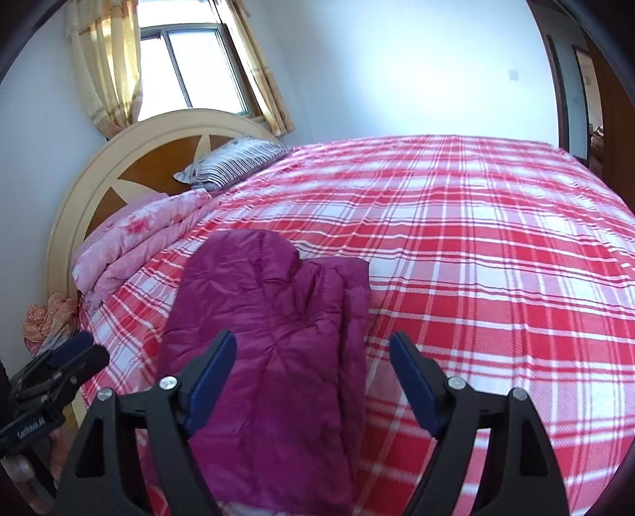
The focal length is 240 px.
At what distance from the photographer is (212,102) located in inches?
54.44

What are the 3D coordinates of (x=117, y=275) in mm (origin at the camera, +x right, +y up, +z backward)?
(-577, -14, -557)

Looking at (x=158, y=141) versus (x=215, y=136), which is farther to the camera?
(x=215, y=136)

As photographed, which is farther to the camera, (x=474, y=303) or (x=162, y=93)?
(x=162, y=93)

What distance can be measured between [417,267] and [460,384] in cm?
27.7

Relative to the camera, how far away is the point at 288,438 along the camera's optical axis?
132mm

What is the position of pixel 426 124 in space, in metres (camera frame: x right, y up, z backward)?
(1.028, 1.297, -1.702)

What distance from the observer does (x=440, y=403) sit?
6.2 cm

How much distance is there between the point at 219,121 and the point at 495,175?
1.522 meters

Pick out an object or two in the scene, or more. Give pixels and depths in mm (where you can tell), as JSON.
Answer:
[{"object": "jacket", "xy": [274, 349], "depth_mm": 187}, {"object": "curtained window", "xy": [195, 68]}]

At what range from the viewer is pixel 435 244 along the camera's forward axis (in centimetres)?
34.5

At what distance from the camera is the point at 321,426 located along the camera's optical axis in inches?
5.33

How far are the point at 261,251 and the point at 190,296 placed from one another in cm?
10.5

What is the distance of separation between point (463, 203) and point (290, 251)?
0.377m

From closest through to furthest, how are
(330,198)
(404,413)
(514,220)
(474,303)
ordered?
(404,413) → (474,303) → (514,220) → (330,198)

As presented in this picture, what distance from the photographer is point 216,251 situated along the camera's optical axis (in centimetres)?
28.5

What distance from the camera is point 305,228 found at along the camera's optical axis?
50.1 cm

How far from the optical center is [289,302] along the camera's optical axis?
0.235 metres
